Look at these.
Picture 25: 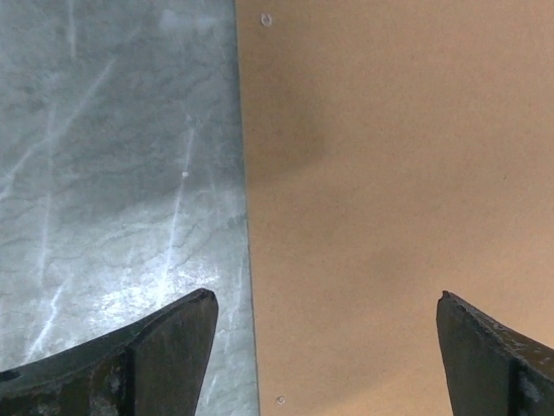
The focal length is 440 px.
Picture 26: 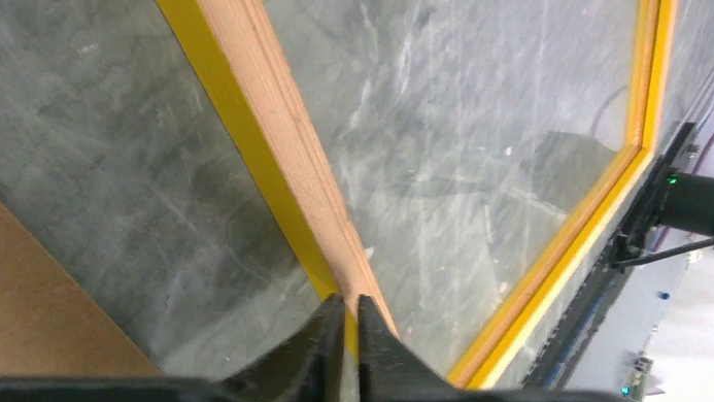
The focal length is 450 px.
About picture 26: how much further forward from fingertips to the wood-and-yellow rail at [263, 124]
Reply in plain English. 1.9 centimetres more.
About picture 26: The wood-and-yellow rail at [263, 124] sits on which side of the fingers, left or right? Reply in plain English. Left.
